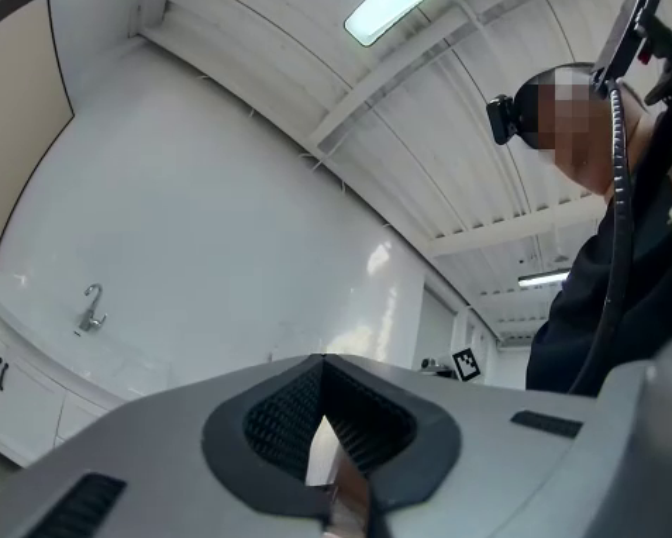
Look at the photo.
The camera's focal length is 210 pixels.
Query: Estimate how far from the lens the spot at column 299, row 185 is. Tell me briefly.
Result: About 5.8 feet from the camera.
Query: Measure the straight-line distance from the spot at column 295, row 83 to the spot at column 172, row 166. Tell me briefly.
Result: 3.8 feet
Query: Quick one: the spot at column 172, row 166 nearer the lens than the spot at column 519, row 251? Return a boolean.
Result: True
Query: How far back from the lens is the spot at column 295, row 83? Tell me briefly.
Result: It's about 4.4 feet away.
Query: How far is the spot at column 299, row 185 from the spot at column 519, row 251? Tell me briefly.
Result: About 9.2 feet.
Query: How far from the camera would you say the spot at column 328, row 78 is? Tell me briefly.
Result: Around 4.1 feet.
